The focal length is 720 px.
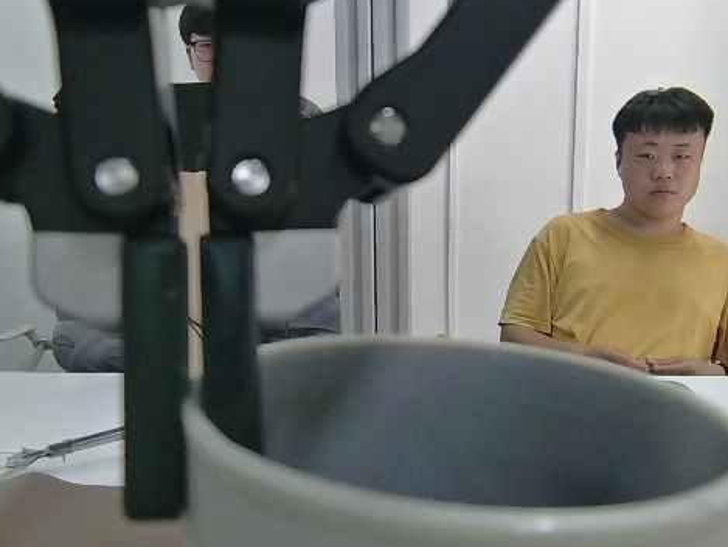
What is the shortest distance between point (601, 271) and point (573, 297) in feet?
0.271

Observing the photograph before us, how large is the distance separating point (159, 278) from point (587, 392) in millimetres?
95

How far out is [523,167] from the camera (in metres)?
2.489

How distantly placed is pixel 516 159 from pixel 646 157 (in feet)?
3.075

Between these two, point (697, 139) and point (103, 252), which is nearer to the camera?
point (103, 252)

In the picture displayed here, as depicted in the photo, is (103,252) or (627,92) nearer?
(103,252)

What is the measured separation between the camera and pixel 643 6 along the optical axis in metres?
2.387

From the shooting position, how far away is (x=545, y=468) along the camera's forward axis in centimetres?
16.0

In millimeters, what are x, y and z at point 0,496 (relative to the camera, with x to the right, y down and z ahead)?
(-351, 215, 687)

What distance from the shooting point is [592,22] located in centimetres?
240.2

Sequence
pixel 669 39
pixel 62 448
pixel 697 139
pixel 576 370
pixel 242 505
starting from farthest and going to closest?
pixel 669 39
pixel 697 139
pixel 62 448
pixel 576 370
pixel 242 505

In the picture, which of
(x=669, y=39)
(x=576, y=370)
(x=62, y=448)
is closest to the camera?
(x=576, y=370)

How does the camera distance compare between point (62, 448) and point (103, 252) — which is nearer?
point (103, 252)

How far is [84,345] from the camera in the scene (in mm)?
1499

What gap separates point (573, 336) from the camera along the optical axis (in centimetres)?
155.7

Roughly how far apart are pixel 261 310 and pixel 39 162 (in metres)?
0.040

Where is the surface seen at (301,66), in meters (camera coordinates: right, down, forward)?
(-0.009, -0.030, 0.105)

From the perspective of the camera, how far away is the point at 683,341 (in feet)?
4.933

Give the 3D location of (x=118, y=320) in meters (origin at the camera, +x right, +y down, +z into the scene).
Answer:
(-0.038, 0.007, 0.110)

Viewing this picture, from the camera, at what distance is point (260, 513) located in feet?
0.303

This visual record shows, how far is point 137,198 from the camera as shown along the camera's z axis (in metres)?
0.103

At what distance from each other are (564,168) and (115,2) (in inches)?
98.88

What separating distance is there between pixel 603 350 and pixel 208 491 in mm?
1454
